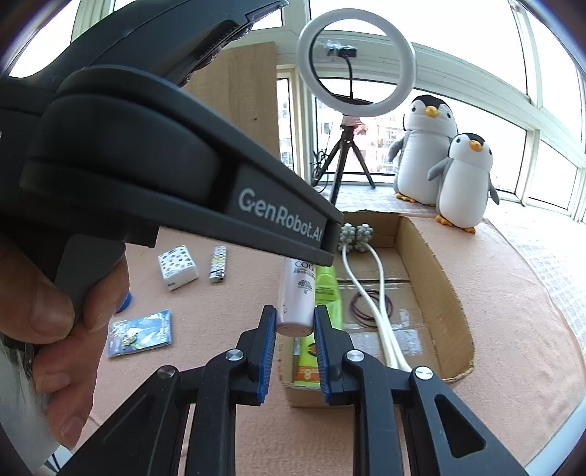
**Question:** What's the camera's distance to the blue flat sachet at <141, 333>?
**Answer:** About 235 mm

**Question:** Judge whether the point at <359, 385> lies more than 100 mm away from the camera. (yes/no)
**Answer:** No

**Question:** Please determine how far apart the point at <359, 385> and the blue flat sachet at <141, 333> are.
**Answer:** About 287 mm

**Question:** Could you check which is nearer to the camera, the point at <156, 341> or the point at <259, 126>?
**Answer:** The point at <156, 341>

